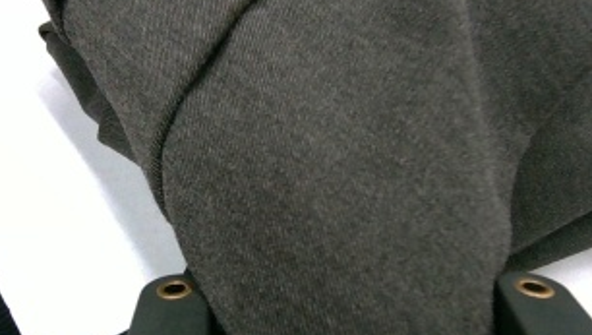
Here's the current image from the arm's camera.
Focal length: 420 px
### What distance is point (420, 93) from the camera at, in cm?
7.2 centimeters

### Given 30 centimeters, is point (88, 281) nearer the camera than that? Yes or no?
yes

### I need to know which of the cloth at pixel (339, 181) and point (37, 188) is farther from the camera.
point (37, 188)

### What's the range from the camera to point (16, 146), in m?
0.148 meters

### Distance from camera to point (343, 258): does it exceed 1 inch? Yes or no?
yes

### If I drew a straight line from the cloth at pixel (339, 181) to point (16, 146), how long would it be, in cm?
13.3 centimeters

